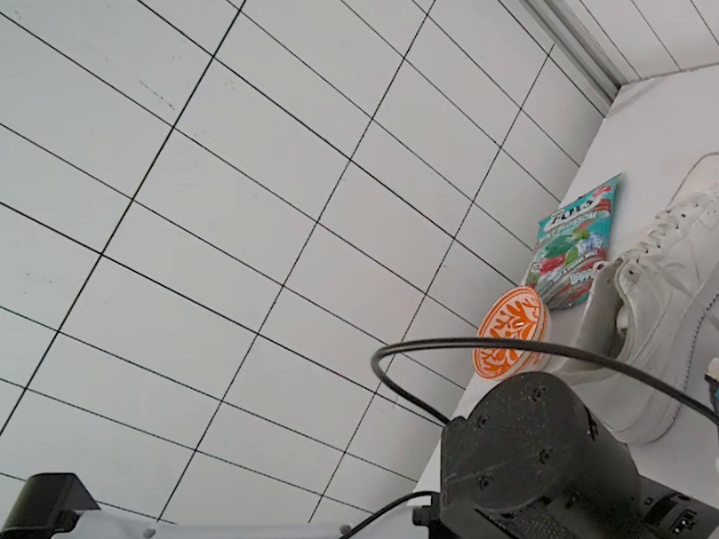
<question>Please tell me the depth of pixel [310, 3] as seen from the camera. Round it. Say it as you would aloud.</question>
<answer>Seventy-five centimetres.</answer>
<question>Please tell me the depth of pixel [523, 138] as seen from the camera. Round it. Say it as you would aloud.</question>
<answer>Eighty-five centimetres.</answer>
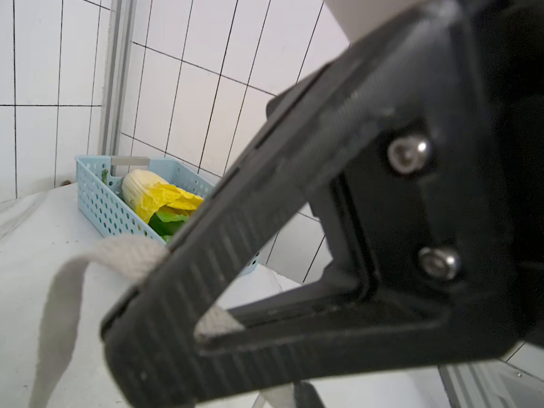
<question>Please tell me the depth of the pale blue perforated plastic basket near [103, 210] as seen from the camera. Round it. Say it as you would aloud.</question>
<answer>Forty-two centimetres.</answer>
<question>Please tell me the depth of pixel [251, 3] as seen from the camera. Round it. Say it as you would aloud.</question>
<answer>Fifty-two centimetres.</answer>
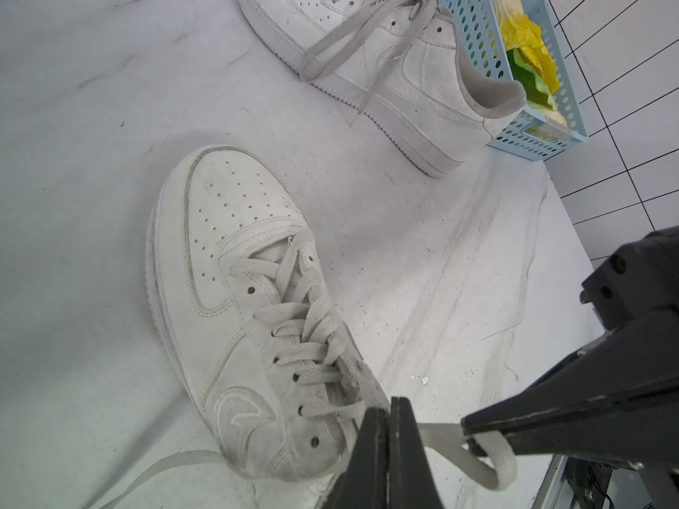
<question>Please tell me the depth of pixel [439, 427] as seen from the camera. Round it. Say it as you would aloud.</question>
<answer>Eleven centimetres.</answer>
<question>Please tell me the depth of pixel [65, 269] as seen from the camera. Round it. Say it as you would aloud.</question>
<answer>Eighteen centimetres.</answer>
